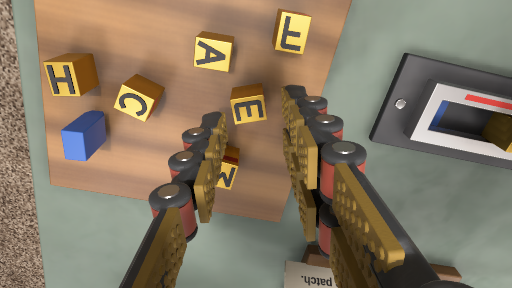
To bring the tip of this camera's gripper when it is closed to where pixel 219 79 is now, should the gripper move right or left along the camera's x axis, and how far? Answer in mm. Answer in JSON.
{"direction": "left", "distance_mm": 26}

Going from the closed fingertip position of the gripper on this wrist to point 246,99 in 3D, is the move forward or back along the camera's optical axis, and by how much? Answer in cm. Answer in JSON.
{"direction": "forward", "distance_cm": 3.0}

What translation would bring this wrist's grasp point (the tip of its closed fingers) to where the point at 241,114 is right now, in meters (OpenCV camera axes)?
(-0.009, -0.016, 0.035)

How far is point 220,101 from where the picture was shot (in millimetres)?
229

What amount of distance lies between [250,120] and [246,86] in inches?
1.15

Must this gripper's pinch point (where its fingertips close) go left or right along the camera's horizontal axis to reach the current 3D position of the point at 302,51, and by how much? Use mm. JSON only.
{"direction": "right", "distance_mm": 29}

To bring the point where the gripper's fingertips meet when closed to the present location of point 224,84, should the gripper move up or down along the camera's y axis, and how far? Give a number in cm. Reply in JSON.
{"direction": "up", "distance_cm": 4.0}

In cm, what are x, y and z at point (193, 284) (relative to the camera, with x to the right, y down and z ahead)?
(-6.6, 14.9, 32.7)

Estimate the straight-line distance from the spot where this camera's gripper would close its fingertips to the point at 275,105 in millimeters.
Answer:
69

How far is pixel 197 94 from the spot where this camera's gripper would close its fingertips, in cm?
7.8

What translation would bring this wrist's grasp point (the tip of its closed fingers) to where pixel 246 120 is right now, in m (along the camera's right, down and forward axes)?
(-0.006, -0.012, 0.037)

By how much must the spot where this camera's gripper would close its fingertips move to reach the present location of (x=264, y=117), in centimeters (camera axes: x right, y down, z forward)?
(0.6, -1.4, 3.6)

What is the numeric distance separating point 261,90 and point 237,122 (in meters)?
0.03

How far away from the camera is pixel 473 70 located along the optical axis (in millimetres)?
221

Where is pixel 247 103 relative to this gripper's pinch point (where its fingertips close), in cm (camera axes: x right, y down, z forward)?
(-0.5, -2.3, 3.0)

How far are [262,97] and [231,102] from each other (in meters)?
0.02

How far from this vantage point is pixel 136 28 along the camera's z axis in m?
0.20

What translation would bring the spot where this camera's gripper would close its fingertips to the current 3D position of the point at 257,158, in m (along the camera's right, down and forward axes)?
(0.002, 0.015, 0.082)

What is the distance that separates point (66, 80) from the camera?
191mm

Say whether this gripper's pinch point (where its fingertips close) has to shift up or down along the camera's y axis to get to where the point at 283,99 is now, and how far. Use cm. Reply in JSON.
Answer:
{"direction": "up", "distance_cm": 2.1}
